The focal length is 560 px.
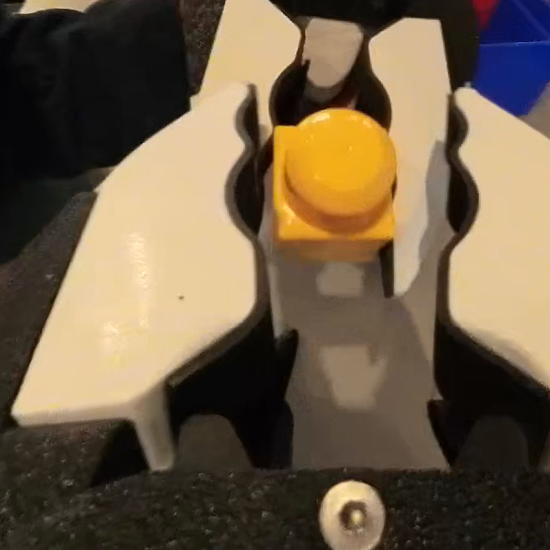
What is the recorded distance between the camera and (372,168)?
0.12 m

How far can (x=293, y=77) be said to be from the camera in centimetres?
17.0

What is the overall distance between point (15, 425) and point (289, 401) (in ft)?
0.99

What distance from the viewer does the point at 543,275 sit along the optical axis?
2.94 inches

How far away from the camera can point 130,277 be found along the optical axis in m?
0.08

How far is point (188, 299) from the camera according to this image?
0.08 meters

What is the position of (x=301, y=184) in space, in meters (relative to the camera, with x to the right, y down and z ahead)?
(0.007, -0.021, 0.127)

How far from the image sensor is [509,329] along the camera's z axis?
7.0 cm

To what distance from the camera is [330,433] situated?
1.172ft

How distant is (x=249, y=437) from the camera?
1.152ft

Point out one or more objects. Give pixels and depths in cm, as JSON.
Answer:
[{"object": "blue bin", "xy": [526, 47], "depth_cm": 42.7}]

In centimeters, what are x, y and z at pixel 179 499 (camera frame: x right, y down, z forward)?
(-0.8, 1.9, 5.8)
